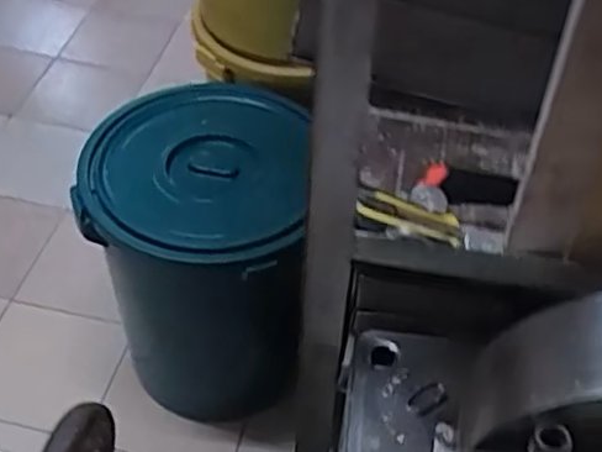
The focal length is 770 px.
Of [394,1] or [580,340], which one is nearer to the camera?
[580,340]

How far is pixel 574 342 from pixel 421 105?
0.39m

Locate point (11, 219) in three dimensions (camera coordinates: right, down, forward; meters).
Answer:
(-0.713, -0.017, 1.897)

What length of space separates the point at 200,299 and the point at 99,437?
950 millimetres

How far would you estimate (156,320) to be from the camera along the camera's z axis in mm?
1588

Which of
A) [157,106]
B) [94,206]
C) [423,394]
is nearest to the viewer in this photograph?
[423,394]

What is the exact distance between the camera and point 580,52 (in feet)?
1.72

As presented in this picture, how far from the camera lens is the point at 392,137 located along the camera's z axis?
784 mm

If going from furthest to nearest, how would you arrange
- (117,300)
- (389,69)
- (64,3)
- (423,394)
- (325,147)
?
(64,3) > (117,300) > (423,394) > (389,69) > (325,147)

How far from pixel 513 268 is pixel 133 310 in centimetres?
111.7

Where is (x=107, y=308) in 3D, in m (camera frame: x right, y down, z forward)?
(-0.423, 0.180, 1.689)

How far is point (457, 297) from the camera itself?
108.2 cm

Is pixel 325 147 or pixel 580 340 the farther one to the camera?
pixel 325 147

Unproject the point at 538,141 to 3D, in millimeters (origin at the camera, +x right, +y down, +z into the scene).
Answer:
(178, -63, 580)

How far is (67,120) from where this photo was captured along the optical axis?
2352 millimetres

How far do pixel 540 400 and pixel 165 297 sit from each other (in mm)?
1143

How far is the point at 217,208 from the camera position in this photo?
129.2 centimetres

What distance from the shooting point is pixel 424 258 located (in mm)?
663

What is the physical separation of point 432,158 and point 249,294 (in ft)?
2.24

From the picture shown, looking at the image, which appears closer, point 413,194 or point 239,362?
point 413,194

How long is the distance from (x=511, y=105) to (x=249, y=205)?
0.56m

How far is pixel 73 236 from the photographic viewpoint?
5.838 feet

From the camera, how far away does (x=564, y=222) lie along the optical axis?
0.62m
